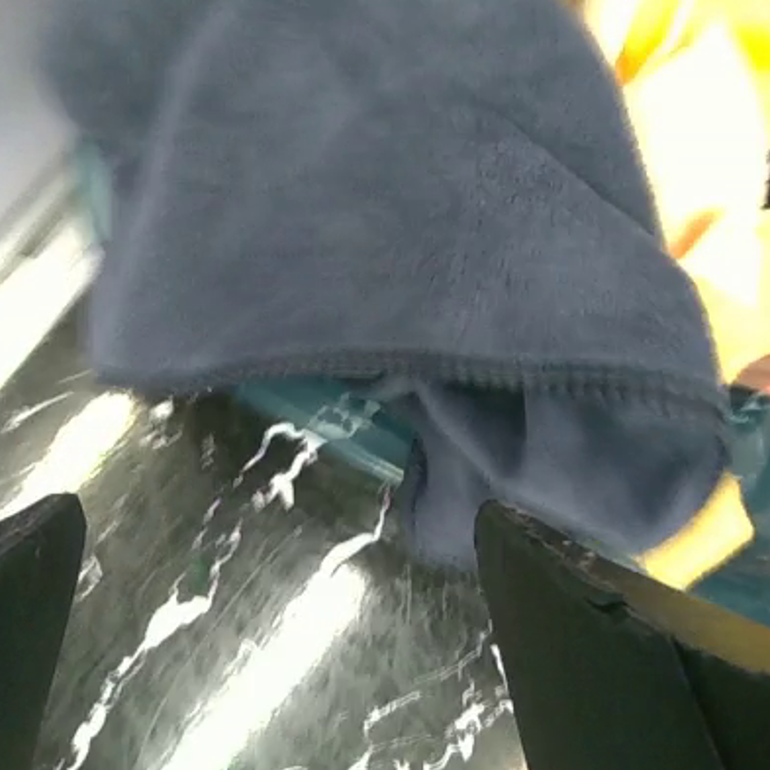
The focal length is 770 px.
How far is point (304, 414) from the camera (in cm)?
31.0
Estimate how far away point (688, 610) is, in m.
0.094
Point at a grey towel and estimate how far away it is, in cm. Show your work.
Location: (379, 181)
Endpoints: (104, 263), (660, 236)
Size in pixels = √((660 - 104)² + (263 - 236)²) = 557 px
Real size ≈ 14.6 cm
Distance = focal length × real size / size in pixels = 770 × 14.6 / 557 = 20.2 cm
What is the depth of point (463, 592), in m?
0.320
